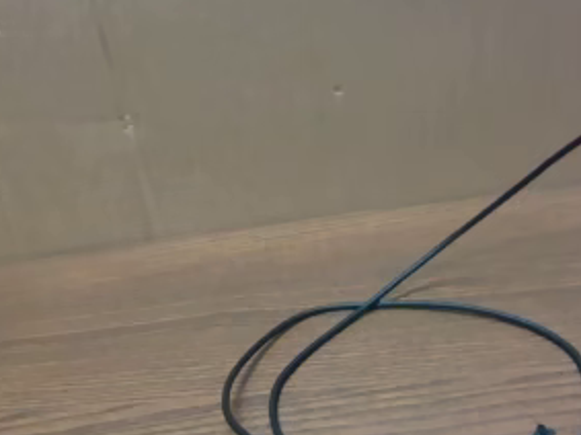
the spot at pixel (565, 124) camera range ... 60 cm
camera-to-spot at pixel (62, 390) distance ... 44 cm
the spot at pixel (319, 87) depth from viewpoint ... 60 cm
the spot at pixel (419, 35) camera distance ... 58 cm
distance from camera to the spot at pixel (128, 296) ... 55 cm
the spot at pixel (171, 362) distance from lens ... 45 cm
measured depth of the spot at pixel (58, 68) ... 59 cm
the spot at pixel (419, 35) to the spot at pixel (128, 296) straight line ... 33 cm
